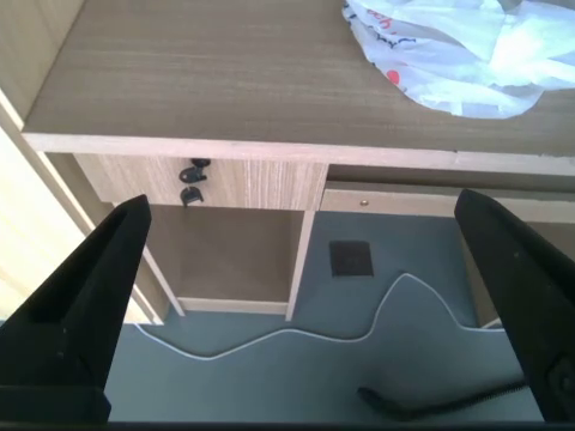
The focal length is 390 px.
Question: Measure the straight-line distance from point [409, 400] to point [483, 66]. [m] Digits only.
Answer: 0.807

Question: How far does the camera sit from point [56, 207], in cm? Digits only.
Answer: 48.3

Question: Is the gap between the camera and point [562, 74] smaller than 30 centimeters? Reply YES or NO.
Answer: NO.

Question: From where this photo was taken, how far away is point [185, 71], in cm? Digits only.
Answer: 44.6

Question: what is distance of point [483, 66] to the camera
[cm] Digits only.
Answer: 39.4

